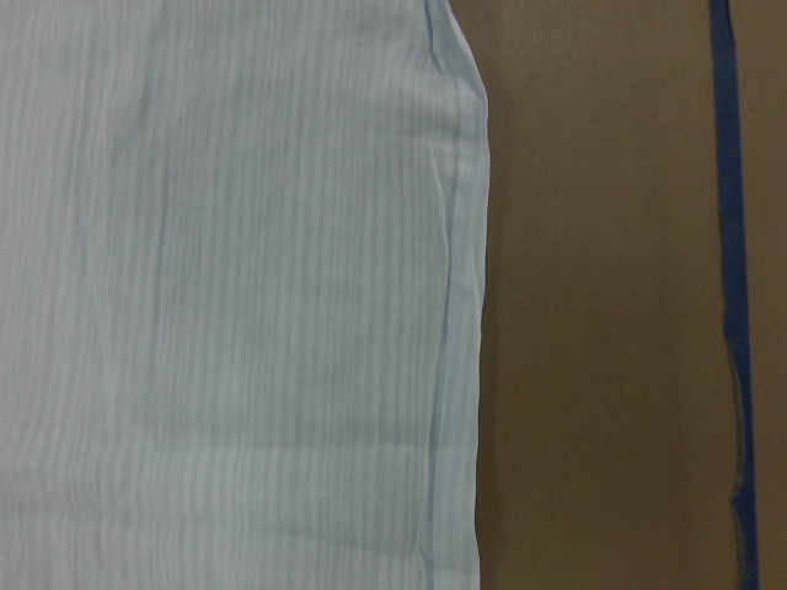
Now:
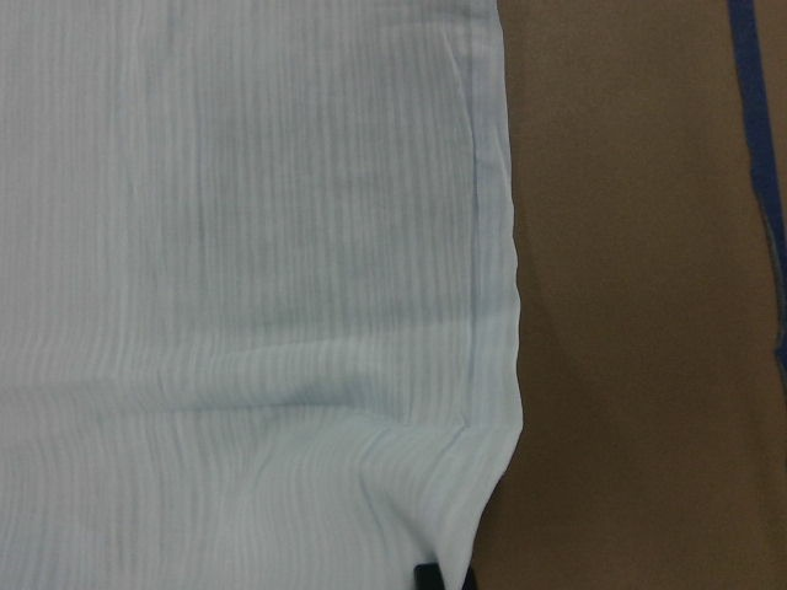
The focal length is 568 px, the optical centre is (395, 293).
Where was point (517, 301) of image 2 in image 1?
[476, 434]
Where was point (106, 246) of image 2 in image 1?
[50, 323]
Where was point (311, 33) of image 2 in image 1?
[295, 126]
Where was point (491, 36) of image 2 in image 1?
[478, 157]
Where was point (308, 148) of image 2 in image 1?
[279, 245]
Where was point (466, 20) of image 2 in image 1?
[455, 140]
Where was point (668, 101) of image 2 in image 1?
[643, 246]
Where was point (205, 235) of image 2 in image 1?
[160, 324]
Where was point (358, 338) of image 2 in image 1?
[310, 452]
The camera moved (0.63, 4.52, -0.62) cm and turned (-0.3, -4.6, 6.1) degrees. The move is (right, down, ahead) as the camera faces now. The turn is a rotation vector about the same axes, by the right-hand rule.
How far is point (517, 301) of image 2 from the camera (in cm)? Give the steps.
Match in image 1: (476, 434)
Lens distortion: small
Without the rotation = (476, 434) rotated by (0.3, 4.6, -6.1) degrees = (538, 421)
Disparity in y = 421 − 301 = 120 px
Pixels from centre = 421 − 293 = 128 px
Depth = (focal length × move down − pixels from centre × move ahead) / disparity = (568 × 4.52 − 128 × (-0.62)) / 120 = (2567.36 − (-79.36)) / 120 = 2646.72 / 120 = 22.1 cm
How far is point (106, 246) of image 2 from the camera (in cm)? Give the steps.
Match in image 1: (50, 323)
Lens distortion: small
Without the rotation = (50, 323) rotated by (0.3, 4.6, -6.1) degrees = (114, 351)
Disparity in y = 351 − 246 = 105 px
Pixels from centre = 351 − 293 = 58 px
Depth = (focal length × move down − pixels from centre × move ahead) / disparity = (568 × 4.52 − 58 × (-0.62)) / 105 = (2567.36 − (-35.96)) / 105 = 2603.32 / 105 = 24.8 cm
